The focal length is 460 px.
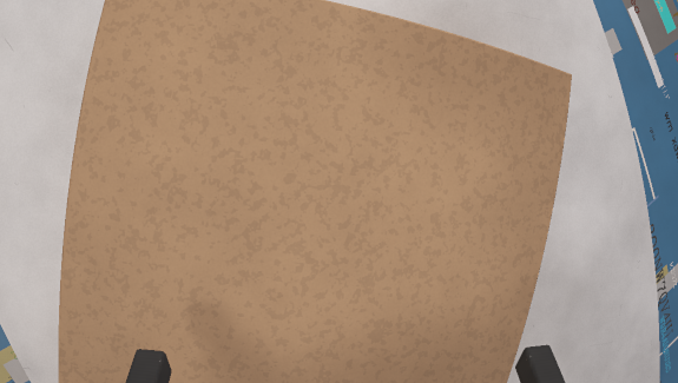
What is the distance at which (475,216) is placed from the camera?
156mm

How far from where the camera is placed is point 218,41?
13.5 cm

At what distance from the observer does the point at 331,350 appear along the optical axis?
150mm

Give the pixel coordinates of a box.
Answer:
[301,230]

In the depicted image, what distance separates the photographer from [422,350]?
0.157 m

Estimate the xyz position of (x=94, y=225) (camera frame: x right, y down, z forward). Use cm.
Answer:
(-7.8, 1.1, 13.2)

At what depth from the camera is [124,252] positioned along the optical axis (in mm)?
134

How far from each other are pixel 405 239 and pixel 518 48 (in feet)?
0.393

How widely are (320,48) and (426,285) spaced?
3.42 inches

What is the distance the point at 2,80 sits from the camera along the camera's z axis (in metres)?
0.160

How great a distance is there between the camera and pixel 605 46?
0.215m

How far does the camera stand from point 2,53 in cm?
15.9

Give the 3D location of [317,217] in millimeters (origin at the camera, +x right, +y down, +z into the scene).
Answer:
(-7, 8, 145)
